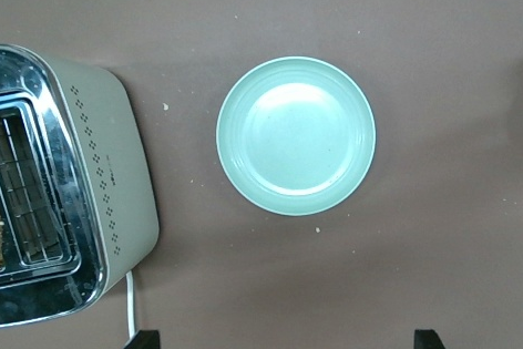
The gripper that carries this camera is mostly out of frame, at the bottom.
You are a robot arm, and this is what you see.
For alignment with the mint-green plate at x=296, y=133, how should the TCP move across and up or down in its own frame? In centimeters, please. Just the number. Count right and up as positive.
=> (-1.6, 8.3)
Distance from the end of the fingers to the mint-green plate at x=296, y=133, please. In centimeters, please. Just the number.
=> 40.8
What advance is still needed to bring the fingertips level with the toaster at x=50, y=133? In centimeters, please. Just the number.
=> 21.2
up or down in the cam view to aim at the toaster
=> up
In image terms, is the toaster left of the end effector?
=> Yes
